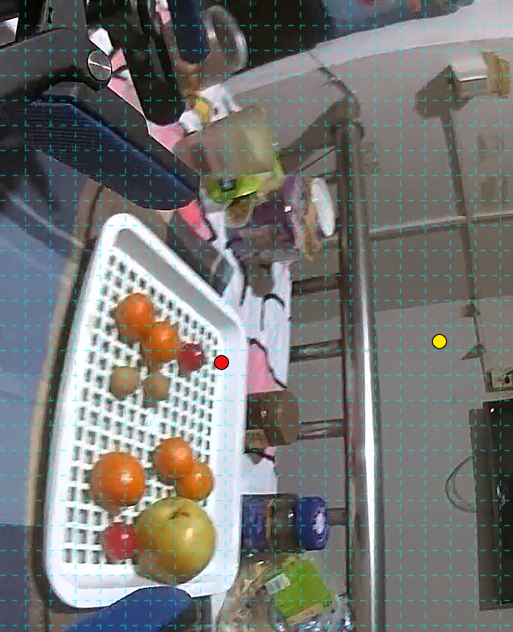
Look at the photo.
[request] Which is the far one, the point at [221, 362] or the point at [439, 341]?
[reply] The point at [439, 341].
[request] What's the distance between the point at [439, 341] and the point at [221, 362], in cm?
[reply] Around 147.6 cm.
